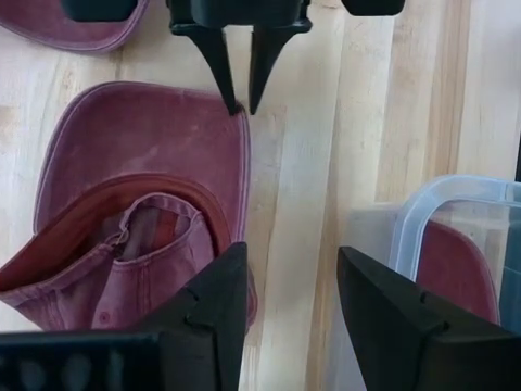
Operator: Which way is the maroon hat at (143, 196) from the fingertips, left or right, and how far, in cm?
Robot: Probably 11.0 cm to the left.
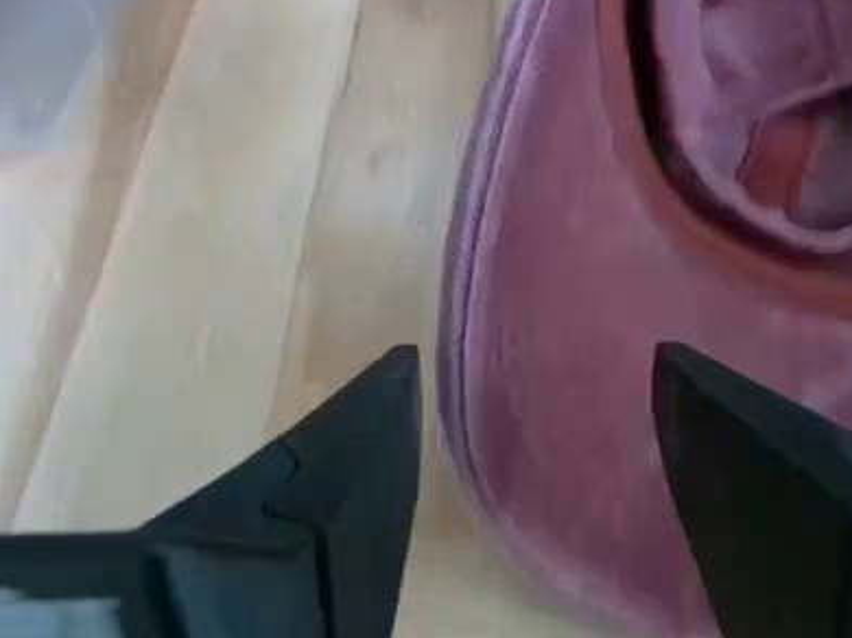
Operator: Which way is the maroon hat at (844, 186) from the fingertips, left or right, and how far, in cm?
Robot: Probably 8.0 cm to the right.
